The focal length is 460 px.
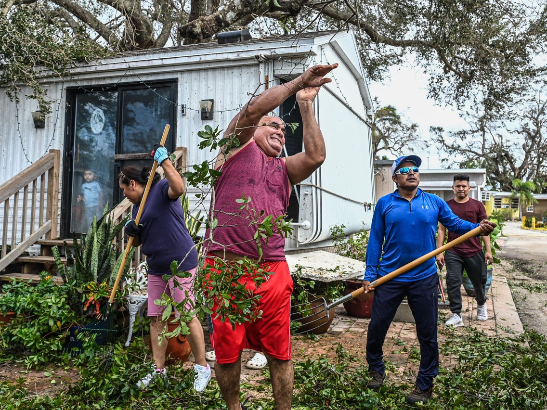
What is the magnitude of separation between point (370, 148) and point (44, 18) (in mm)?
7497

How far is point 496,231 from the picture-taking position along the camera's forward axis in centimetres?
782

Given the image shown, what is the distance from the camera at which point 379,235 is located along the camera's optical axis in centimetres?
424

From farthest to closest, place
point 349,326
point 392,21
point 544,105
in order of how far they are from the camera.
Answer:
1. point 544,105
2. point 392,21
3. point 349,326

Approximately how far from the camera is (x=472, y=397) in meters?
3.69

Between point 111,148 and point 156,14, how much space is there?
8.31 m

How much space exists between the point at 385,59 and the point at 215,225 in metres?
15.1

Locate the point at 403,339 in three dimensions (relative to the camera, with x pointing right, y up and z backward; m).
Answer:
(1.57, -1.62, -5.61)

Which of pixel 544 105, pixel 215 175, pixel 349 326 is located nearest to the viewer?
pixel 215 175

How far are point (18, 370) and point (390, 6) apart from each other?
942cm

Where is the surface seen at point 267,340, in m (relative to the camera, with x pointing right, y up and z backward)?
(-0.03, -0.83, -2.83)

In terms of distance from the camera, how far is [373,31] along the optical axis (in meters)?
13.3

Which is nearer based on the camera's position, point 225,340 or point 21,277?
point 225,340

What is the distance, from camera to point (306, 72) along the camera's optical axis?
288 cm

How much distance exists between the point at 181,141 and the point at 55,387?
4.22 metres

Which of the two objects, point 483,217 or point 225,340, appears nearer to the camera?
point 225,340

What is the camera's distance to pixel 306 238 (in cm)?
676

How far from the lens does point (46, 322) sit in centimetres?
469

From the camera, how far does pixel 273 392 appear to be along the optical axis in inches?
112

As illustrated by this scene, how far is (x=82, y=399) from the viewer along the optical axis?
355cm

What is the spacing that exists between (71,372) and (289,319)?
8.77 feet

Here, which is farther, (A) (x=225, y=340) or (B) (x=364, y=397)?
(B) (x=364, y=397)

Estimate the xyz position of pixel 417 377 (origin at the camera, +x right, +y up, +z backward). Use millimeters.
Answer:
(1181, -1419, -3806)
